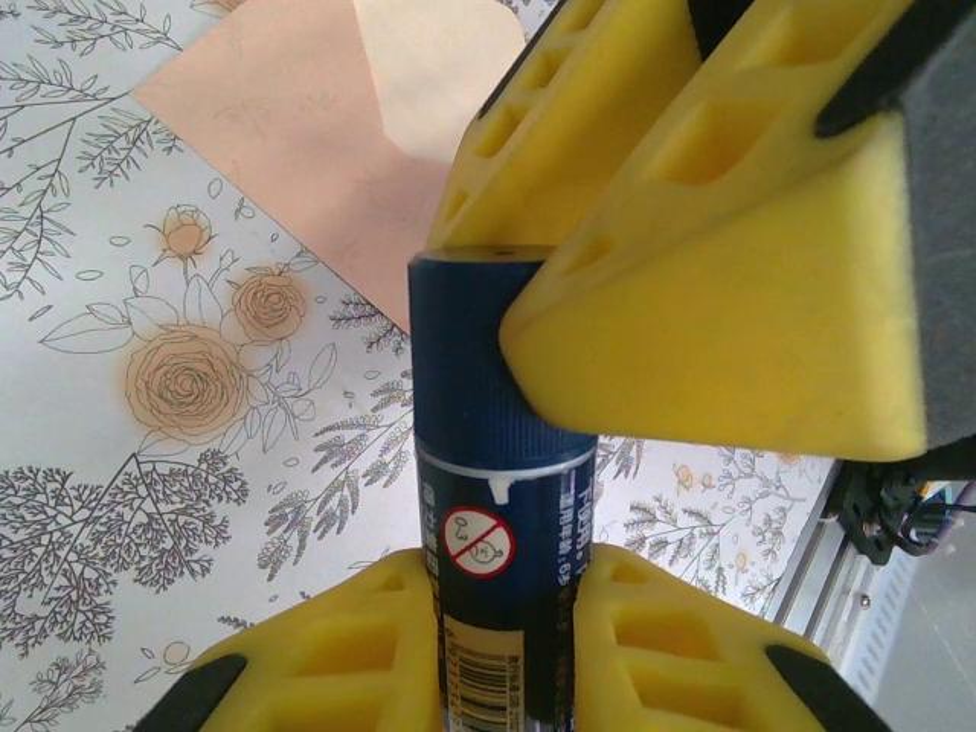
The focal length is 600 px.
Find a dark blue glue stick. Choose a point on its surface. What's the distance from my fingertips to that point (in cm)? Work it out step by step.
Where the fingertips would meet: pixel (504, 584), depth: about 9.4 cm
Dark blue glue stick: pixel (507, 479), depth: about 7.2 cm
Forward = object depth - fingertip depth = 7.2 - 9.4 = -2.2 cm
Right of the fingertips: about 0.0 cm
Down from the fingertips: about -2.1 cm
Distance = sqrt(forward^2 + right^2 + down^2) = sqrt((-2.2)^2 + 0.0^2 + (-2.1)^2) = 3.0 cm
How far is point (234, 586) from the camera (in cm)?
20.8
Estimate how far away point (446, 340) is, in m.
0.071
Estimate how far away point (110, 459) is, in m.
0.195
